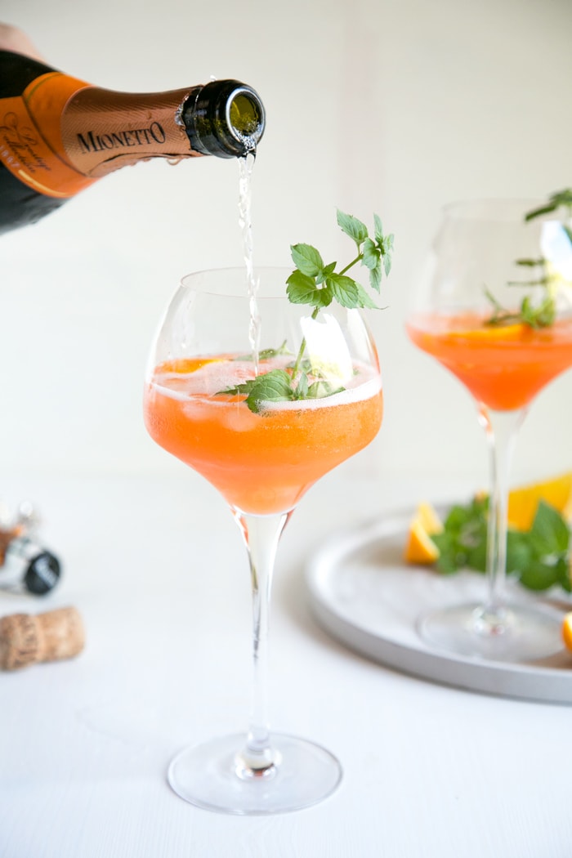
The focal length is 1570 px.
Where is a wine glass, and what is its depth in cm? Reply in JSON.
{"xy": [260, 479], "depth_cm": 67.2}
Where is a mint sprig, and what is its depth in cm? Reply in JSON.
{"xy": [321, 296], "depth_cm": 63.4}
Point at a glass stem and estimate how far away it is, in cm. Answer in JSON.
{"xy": [262, 585], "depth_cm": 69.9}
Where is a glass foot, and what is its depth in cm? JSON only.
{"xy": [256, 792], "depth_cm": 68.9}
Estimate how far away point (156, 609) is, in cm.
87.9
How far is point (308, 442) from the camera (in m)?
0.65
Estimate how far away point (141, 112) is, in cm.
68.6
